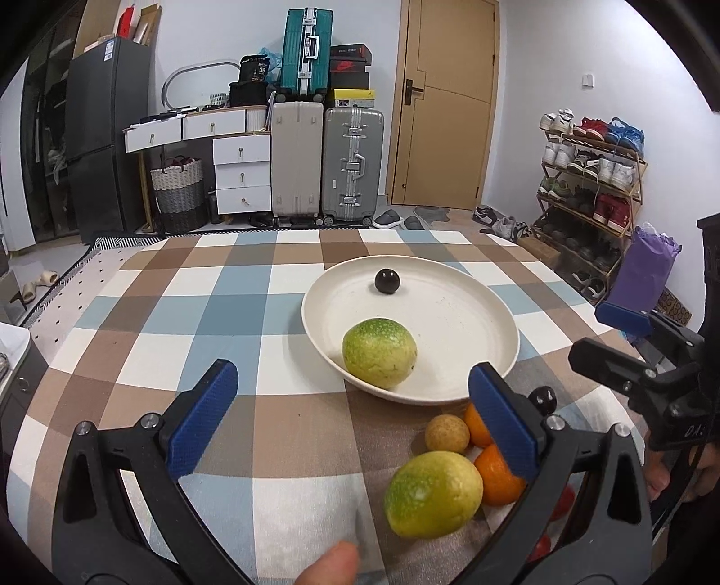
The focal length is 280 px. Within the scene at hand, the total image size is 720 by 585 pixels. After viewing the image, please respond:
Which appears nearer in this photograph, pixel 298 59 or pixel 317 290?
pixel 317 290

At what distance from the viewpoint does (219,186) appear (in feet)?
5.414

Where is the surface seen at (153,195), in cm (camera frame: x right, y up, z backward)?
(-146.2, 64.2, -157.5)

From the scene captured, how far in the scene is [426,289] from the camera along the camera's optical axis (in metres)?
0.349

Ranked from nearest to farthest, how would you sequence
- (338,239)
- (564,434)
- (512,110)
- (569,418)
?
1. (564,434)
2. (569,418)
3. (338,239)
4. (512,110)

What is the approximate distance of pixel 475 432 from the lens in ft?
0.537

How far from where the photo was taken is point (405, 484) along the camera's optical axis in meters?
0.116

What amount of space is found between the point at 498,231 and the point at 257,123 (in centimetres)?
194.2

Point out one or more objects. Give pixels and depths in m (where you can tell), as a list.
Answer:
- shoe rack (590,198)
- dark plum (387,281): 0.330 m
- green-yellow fruit (379,352): 0.200 m
- cream plate (468,324): 0.293 m

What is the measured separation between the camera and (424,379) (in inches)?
9.02

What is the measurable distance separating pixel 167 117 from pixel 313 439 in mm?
2023

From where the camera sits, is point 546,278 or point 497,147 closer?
point 546,278

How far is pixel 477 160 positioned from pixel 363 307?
8.710 feet

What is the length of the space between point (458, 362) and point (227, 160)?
6.013 feet

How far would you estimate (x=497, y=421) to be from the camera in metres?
0.081

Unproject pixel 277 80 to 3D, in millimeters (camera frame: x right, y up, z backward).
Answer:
(-506, 1376, -1468)

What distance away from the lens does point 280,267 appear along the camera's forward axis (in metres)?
0.386

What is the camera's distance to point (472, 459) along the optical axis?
16.3 centimetres
